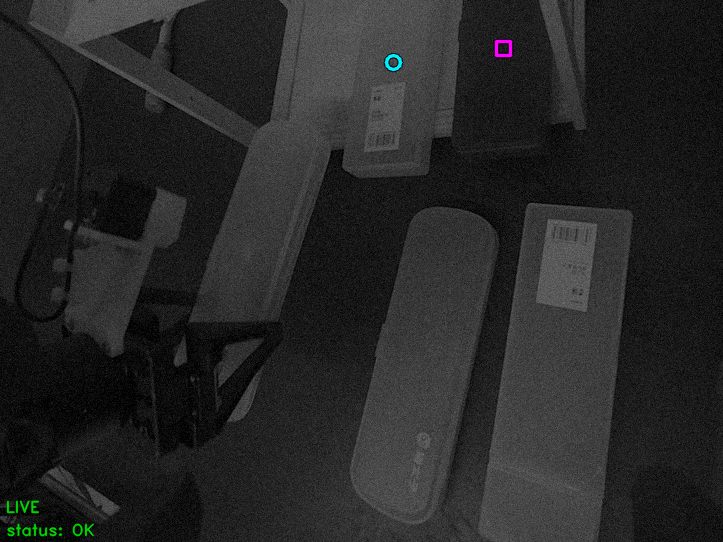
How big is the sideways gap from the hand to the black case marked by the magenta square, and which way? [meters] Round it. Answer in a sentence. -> That's 0.07 metres right.
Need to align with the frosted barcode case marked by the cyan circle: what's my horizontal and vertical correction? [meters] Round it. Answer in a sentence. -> Shift it 0.01 metres left and 0.04 metres up.
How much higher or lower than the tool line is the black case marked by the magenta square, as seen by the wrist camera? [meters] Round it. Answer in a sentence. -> Move 0.05 metres up.
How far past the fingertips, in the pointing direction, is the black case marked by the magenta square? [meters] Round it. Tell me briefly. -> 0.32 metres along the approach axis.
